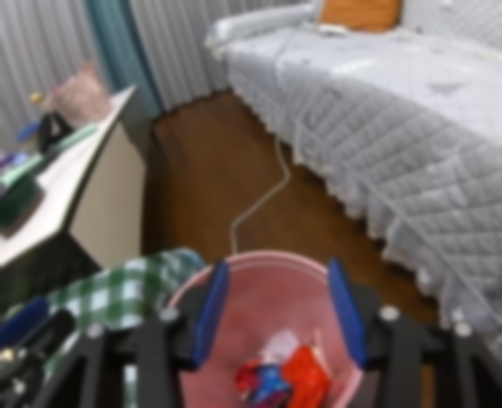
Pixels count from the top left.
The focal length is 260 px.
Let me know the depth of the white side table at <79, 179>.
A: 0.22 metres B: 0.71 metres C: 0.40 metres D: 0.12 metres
C: 0.40 metres
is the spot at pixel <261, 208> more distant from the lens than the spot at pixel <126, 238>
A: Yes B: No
A: Yes
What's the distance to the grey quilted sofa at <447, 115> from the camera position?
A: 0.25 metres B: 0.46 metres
A: 0.25 metres
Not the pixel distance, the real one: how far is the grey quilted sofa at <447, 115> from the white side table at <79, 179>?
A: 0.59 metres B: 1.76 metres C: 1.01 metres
A: 0.59 metres
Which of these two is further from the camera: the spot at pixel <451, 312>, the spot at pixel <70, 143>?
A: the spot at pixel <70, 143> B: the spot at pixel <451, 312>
A: the spot at pixel <70, 143>
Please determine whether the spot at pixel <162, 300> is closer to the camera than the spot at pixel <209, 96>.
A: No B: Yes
B: Yes
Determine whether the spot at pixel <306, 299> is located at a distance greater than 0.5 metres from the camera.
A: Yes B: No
B: No
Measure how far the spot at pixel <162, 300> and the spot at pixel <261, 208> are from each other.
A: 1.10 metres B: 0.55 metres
B: 0.55 metres
